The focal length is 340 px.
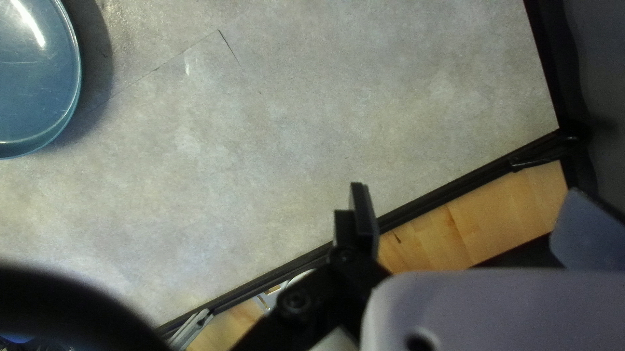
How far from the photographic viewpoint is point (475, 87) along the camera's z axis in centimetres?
40.6

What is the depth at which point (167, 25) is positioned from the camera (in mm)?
368

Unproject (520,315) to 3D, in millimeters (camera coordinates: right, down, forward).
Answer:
(41, 28, 67)

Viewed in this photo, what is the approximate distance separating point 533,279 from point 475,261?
0.489 meters

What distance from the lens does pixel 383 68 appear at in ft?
1.291

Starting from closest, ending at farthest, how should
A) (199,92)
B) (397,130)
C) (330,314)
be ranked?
(330,314) < (199,92) < (397,130)

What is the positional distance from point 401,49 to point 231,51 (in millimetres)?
190

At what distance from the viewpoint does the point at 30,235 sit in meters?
0.457

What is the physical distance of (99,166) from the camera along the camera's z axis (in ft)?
1.394

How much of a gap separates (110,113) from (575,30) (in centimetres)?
51.7

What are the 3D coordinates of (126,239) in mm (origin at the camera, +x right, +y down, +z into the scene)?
(-246, 91, 466)

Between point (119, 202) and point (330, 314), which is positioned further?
point (119, 202)

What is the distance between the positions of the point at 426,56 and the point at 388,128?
0.092m

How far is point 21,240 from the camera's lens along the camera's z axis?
46.0 centimetres

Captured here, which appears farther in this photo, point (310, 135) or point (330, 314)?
point (310, 135)

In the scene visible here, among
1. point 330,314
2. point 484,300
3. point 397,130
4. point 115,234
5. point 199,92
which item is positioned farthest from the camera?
point 115,234

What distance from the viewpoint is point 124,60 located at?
1.246 ft

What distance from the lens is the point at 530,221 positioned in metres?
0.485

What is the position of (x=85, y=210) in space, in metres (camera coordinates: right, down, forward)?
(-0.289, 0.050, 0.447)

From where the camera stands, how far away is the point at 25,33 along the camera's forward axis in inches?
14.33

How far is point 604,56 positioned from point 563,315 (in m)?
0.399

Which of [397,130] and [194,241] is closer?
[397,130]

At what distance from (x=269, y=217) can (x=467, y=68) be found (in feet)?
1.001
